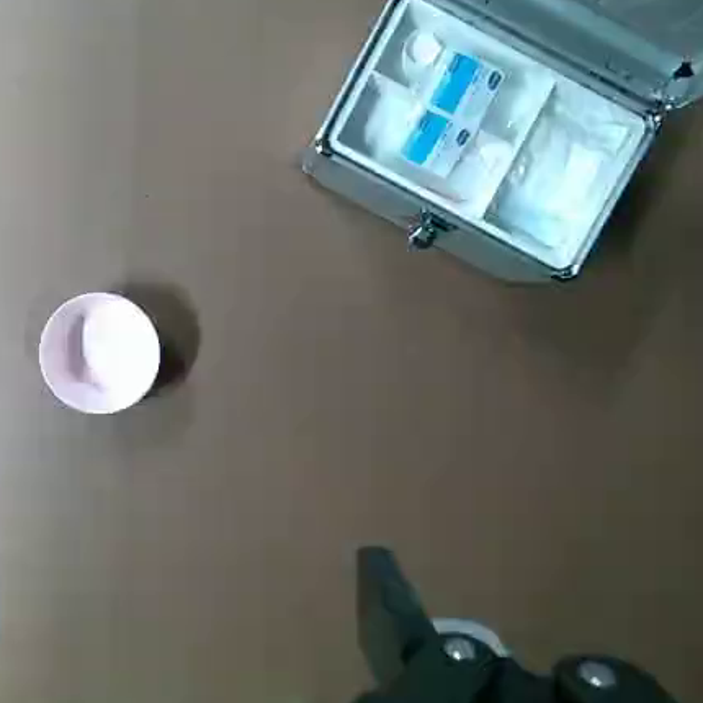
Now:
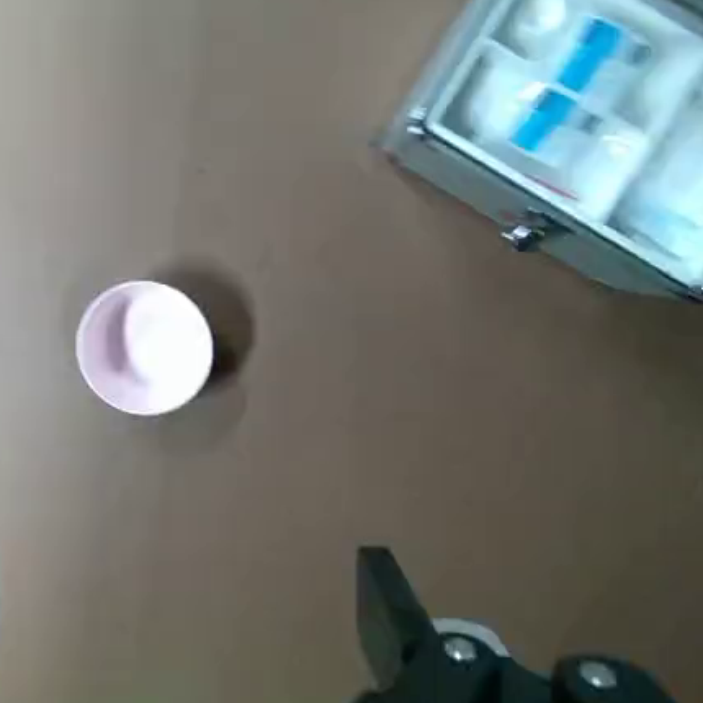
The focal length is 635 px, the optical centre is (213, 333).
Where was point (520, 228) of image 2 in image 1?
[419, 229]
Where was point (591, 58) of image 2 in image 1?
[458, 84]
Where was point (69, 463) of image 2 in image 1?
[36, 465]
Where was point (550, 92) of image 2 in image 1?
[429, 113]
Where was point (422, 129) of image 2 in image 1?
[326, 148]
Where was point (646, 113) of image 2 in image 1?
[509, 128]
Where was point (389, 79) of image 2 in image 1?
[304, 110]
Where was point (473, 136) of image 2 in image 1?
[372, 153]
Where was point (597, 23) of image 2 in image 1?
[459, 56]
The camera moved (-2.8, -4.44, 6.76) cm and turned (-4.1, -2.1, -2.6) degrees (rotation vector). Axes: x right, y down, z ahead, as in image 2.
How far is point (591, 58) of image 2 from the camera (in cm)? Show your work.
Match in image 1: (458, 84)
Lens distortion: small
Without the rotation = (458, 84) rotated by (4.1, 2.1, 2.6) degrees = (506, 38)
Disparity in x = 506 - 591 = -85 px
Pixels from centre = 506 - 213 = 293 px
Depth = (focal length * move right - pixels from centre * move ahead) / disparity = (635 * (-2.8) - 293 * 6.76) / (-85) = (-1778 - 1980.68) / (-85) = -3758.68 / (-85) = 44.2 cm
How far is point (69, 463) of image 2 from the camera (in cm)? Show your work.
Match in image 1: (36, 465)
Lens distortion: small
Without the rotation = (36, 465) rotated by (4.1, 2.1, 2.6) degrees = (58, 410)
Disparity in y = 410 - 463 = -53 px
Pixels from centre = 410 - 333 = 77 px
Depth = (focal length * move down - pixels from centre * move ahead) / disparity = (635 * (-4.44) - 77 * 6.76) / (-53) = (-2819.4 - 520.52) / (-53) = -3339.92 / (-53) = 63.0 cm
